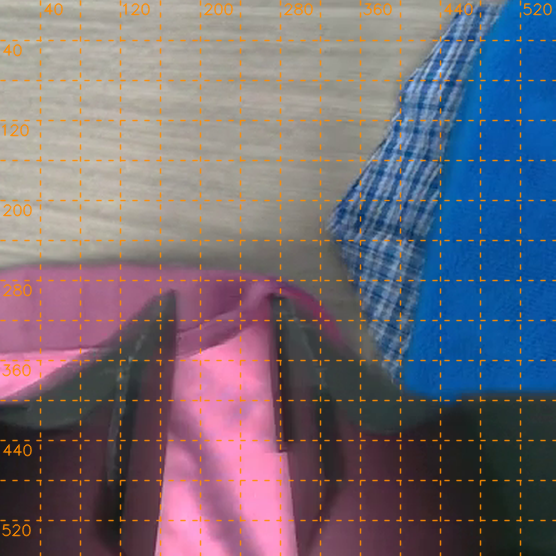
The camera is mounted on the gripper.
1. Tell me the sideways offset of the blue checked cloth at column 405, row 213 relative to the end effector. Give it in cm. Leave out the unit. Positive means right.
6.1
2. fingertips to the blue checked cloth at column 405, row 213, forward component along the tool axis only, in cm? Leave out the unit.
4.8
